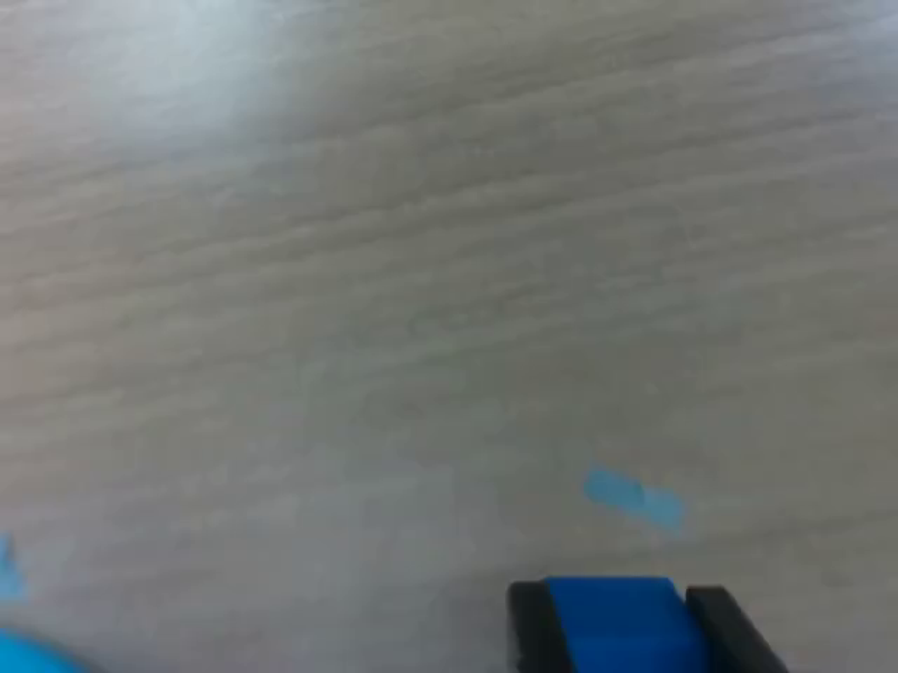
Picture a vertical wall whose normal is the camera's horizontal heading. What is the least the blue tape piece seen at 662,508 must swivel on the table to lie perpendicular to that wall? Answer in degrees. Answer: 72
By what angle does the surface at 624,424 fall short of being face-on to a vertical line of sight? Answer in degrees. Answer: 0
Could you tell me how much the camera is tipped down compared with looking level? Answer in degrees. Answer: 78
